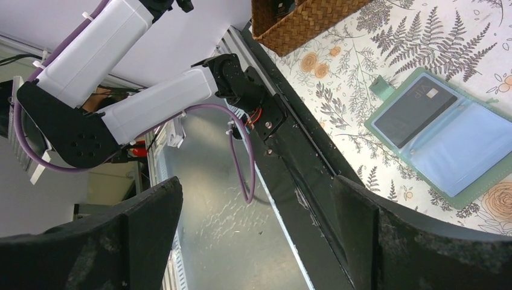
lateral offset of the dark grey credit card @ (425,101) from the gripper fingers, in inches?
Probably 8.3 inches to the right.
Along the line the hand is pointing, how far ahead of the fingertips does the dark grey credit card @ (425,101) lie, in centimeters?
About 17.1 centimeters, forward only.
